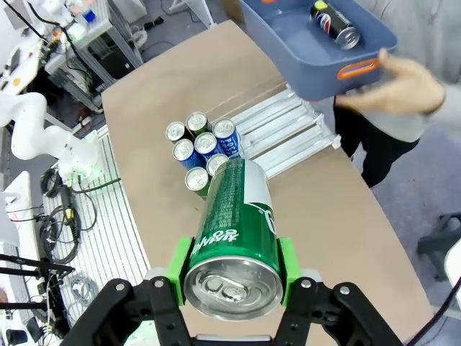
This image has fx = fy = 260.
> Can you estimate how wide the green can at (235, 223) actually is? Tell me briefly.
About 44 mm.
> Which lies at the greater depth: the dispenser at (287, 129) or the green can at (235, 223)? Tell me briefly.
Looks like the dispenser.
